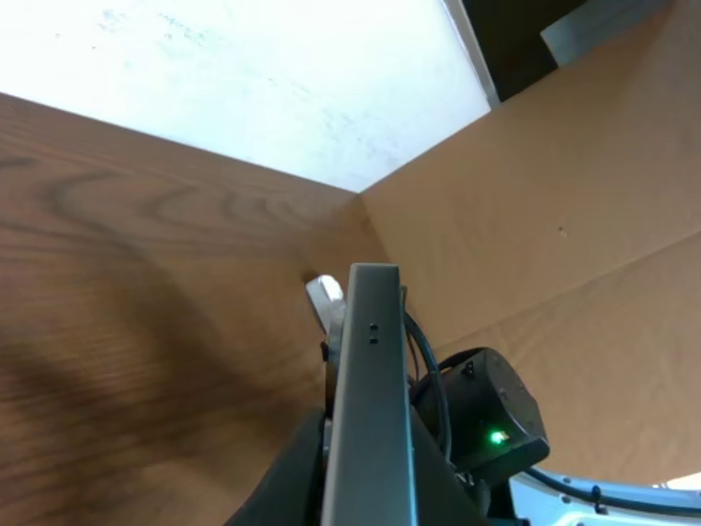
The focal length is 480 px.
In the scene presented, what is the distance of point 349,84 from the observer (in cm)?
66.3

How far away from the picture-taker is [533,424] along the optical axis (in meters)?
0.261

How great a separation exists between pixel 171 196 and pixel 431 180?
2.169 ft

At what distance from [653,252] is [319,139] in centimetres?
65.6

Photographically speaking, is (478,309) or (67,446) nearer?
(67,446)

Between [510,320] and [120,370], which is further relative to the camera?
[510,320]

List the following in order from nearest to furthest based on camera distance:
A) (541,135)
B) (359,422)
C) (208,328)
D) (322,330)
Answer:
(359,422), (208,328), (322,330), (541,135)

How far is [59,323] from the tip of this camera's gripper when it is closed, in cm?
34.5

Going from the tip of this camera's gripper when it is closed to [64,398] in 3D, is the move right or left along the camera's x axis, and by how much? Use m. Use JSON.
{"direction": "left", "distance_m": 0.203}

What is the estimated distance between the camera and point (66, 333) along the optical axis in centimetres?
36.1

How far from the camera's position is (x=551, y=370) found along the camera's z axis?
3.135 ft

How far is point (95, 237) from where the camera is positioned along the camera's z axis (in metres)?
0.427

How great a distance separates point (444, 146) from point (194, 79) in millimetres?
665

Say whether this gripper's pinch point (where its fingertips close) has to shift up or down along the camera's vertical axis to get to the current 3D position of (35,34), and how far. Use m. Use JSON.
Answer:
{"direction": "up", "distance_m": 0.214}

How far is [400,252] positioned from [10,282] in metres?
0.844

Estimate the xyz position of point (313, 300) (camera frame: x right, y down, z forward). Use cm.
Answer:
(-5.5, 5.6, 71.2)

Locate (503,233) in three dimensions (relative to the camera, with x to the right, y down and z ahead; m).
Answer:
(0.324, -0.063, 1.001)

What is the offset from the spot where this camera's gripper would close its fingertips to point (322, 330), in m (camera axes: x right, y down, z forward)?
(-0.043, 0.065, 0.602)

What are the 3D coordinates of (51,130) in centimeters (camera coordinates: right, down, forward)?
(-27.5, -12.2, 44.0)

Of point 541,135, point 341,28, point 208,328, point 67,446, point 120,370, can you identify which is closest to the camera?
point 67,446

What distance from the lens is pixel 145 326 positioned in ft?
1.401

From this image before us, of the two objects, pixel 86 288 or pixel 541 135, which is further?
pixel 541 135

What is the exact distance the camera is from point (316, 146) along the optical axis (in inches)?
31.61

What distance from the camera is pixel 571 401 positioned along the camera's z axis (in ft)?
3.071

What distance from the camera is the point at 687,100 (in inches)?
33.27

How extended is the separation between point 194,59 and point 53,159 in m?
0.167

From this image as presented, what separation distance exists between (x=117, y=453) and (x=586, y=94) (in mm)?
979
